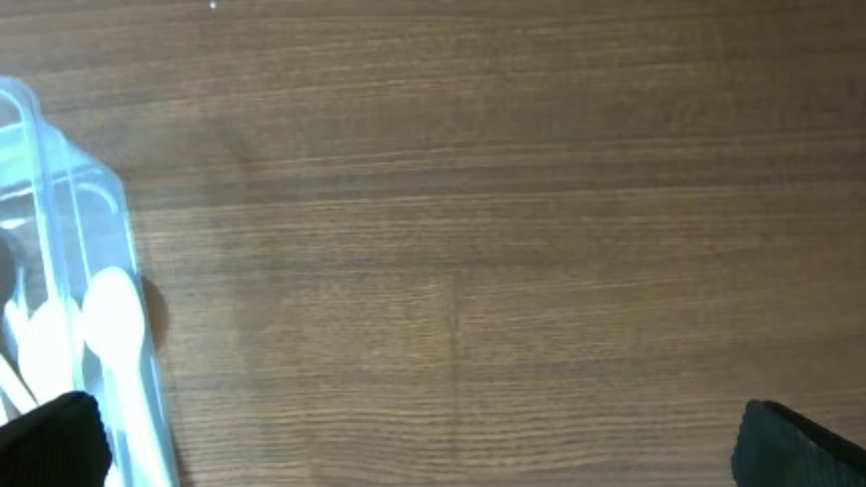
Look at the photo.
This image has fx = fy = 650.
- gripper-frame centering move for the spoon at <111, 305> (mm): left by 164, down by 126
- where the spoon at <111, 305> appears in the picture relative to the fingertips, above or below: above
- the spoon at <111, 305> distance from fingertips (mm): 297
